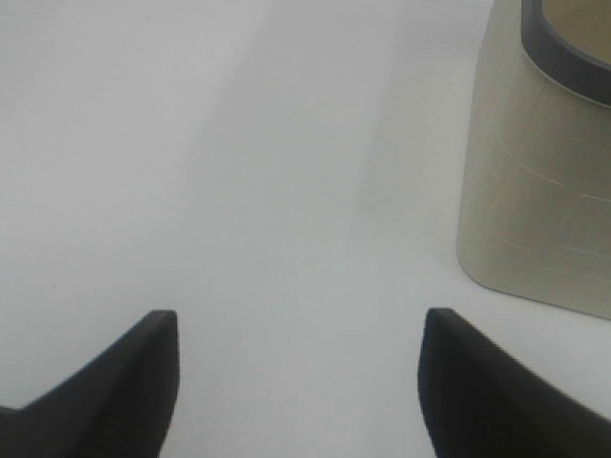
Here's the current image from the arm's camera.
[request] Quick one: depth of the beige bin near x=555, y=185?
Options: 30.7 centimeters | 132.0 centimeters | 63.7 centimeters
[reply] 30.7 centimeters
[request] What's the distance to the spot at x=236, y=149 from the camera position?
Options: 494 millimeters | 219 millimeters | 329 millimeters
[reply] 494 millimeters
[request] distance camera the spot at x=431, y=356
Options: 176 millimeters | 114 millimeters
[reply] 114 millimeters
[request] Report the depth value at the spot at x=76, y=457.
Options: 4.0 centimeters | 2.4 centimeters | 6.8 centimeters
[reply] 6.8 centimeters
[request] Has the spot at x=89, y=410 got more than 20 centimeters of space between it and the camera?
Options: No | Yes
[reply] No
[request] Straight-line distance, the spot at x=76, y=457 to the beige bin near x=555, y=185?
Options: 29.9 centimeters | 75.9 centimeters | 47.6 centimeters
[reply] 29.9 centimeters
